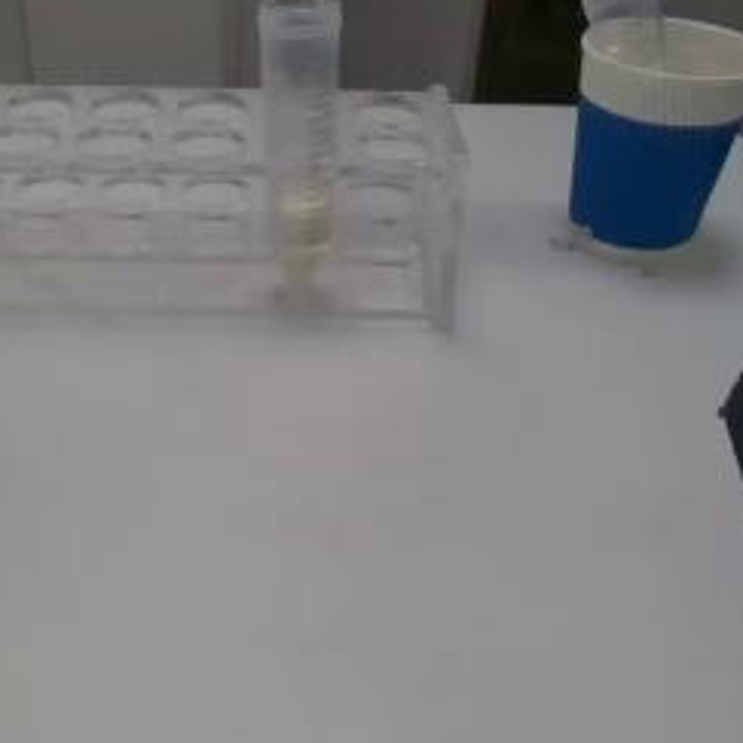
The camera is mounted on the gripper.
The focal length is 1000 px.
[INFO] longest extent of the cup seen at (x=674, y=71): 10.1 cm
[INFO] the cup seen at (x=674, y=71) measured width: 6.1 cm
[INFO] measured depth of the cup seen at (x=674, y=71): 43.6 cm
